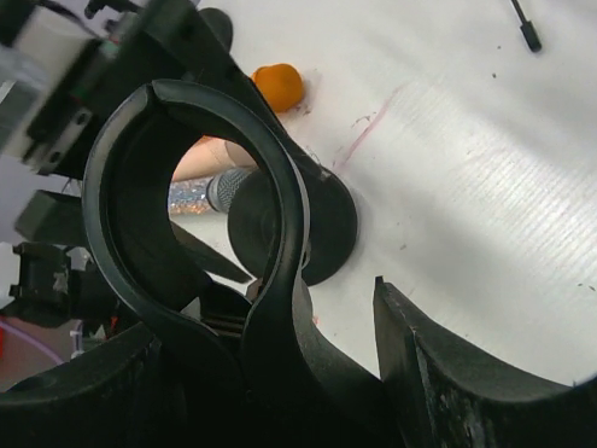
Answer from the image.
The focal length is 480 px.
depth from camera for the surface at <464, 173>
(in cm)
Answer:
35.9 cm
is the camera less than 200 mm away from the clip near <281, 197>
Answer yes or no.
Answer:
Yes
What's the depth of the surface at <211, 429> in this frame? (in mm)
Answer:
99 mm
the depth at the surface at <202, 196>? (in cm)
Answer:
49.5 cm
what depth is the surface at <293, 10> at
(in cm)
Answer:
53.4 cm
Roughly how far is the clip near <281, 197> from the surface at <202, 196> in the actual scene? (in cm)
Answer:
41.3 cm
